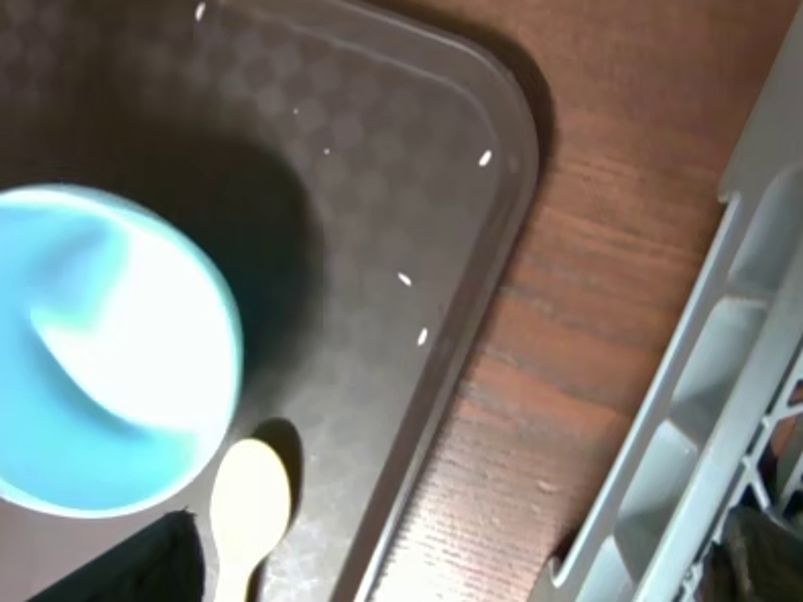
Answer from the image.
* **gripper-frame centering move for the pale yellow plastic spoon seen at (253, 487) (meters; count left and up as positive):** [+0.081, -0.103]
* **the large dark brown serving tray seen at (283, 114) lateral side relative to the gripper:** left
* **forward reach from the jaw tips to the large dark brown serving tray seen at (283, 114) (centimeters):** 20.9
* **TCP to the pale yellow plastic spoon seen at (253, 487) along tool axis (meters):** 0.147
